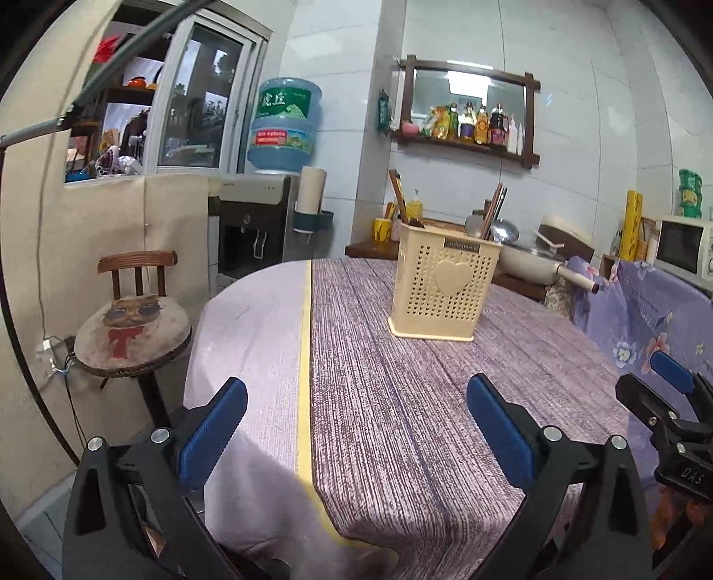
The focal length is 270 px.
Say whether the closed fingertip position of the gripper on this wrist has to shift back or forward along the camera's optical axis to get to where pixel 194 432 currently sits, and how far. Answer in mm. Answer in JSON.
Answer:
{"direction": "back", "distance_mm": 64}

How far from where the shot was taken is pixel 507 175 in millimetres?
1135

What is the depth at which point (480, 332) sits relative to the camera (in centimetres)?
43.1

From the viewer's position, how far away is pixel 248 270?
3.361 feet

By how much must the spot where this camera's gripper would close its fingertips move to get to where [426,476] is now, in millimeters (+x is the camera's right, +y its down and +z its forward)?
(52, 99, 41)

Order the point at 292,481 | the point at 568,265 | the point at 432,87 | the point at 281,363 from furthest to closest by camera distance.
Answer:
the point at 432,87
the point at 568,265
the point at 281,363
the point at 292,481

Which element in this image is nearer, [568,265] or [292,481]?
[292,481]

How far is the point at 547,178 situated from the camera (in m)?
1.057

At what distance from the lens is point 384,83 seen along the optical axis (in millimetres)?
999

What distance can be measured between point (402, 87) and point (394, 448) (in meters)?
1.608

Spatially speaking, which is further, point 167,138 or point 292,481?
point 167,138

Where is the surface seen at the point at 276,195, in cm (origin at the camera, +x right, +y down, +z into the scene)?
(-27.4, -35.2, 85.2)

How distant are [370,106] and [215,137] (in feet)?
2.188

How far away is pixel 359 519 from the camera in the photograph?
0.143 m

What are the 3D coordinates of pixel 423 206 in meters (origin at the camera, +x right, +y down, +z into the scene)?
(0.345, -0.484, 1.342)

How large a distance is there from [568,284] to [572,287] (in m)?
0.027

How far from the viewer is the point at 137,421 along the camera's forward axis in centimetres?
60.4

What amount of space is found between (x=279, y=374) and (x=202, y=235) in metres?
0.917

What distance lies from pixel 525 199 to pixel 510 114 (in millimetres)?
469

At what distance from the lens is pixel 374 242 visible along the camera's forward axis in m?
1.217

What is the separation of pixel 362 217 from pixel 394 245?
187 millimetres

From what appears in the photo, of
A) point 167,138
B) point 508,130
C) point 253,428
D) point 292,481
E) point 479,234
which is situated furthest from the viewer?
point 508,130

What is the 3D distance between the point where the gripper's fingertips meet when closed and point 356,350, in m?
0.210

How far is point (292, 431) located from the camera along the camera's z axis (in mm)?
202

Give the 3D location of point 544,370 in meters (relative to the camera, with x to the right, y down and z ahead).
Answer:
(0.277, 0.105, 0.326)

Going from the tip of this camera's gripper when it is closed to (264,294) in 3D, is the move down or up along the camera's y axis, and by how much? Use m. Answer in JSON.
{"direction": "up", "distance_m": 0.044}

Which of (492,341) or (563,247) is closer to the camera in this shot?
(492,341)
